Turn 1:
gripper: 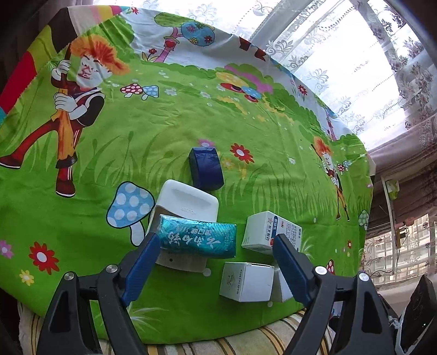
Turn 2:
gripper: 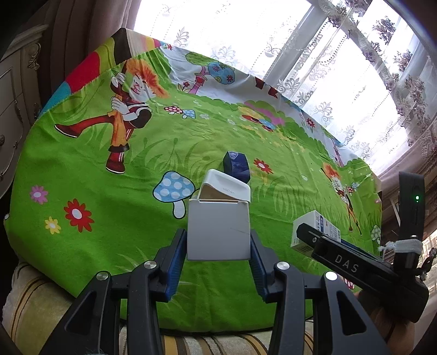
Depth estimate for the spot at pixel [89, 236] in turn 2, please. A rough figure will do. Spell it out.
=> twelve centimetres
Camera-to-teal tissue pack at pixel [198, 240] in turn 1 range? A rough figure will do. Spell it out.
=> fourteen centimetres
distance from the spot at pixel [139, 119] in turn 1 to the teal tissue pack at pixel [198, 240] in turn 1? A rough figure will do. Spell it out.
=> seventeen centimetres
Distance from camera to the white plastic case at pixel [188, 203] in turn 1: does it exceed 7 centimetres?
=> yes
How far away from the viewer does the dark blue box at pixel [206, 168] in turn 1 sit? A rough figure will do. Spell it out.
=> eighteen centimetres
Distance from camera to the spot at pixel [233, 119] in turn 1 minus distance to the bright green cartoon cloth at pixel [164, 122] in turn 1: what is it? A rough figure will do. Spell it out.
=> six centimetres
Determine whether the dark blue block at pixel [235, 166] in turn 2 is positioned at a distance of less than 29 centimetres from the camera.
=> yes
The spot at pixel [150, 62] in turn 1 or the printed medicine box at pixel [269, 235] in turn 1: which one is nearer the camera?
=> the printed medicine box at pixel [269, 235] in turn 1
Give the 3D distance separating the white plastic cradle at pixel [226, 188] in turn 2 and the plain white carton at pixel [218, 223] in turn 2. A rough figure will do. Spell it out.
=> ten centimetres
